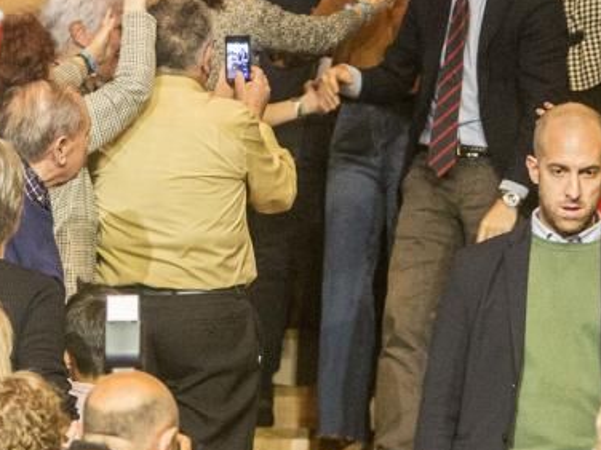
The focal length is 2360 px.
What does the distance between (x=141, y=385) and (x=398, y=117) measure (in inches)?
156

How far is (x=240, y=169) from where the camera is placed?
27.1 ft

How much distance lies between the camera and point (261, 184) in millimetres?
8352

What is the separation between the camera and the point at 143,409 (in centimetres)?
580

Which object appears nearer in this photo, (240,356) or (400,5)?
(240,356)

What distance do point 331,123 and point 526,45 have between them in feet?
4.50

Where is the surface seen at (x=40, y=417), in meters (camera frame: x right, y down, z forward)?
(-0.59, 0.44, 5.51)

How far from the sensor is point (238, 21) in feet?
30.2

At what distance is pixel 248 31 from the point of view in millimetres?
9207

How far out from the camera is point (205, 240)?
26.8 feet

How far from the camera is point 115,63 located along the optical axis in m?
8.72

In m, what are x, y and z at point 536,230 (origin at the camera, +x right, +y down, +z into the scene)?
(0.71, 0.02, 7.08)

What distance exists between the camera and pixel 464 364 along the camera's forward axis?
275 inches

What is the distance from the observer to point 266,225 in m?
9.75

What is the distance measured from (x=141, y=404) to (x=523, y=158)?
10.5 ft

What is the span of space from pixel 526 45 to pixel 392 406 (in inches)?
58.1

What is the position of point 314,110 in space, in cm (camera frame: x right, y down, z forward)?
(5, -45, 928)

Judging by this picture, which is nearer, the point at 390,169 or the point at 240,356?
the point at 240,356

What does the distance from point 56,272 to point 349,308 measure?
7.17 ft

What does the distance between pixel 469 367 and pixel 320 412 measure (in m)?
2.53
